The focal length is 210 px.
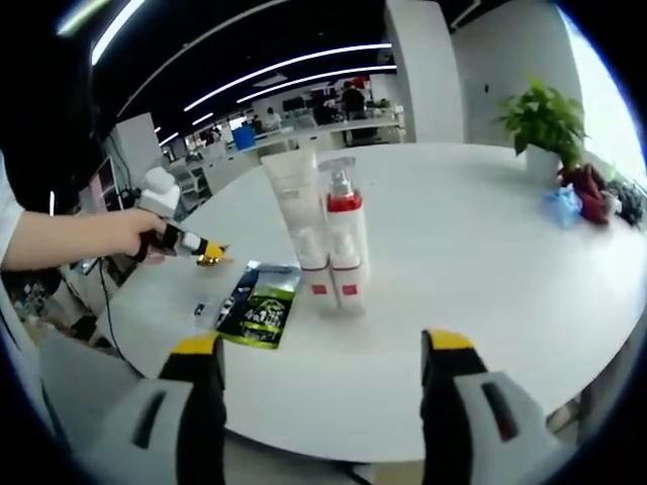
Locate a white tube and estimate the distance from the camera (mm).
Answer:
(299, 217), 235 mm

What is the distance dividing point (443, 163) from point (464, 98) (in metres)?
2.491

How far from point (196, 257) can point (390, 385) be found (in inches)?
18.85

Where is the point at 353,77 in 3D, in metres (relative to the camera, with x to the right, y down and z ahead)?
(0.801, -4.159, 4.136)

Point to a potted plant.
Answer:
[544, 123]

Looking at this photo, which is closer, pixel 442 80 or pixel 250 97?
pixel 442 80

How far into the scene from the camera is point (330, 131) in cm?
218.9

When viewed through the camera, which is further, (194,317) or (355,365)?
(194,317)

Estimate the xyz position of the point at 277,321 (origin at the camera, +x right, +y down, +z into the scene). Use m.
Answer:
(-0.057, 0.105, 0.257)

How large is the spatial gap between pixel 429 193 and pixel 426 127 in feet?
7.614

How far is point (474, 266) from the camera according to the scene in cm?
25.3

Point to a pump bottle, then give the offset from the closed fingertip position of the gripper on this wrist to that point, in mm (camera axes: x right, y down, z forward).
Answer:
(344, 237), offset (9, -58, 65)

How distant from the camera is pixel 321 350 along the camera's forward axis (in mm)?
215

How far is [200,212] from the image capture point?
2.411 feet

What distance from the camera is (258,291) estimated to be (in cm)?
30.8

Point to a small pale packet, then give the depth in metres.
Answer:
(201, 306), 0.307 metres

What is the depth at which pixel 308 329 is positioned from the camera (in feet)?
0.790

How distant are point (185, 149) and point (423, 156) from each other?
5994 millimetres

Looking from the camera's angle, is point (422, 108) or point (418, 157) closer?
point (418, 157)

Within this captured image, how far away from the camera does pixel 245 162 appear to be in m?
2.579

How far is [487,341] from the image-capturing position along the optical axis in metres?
0.161
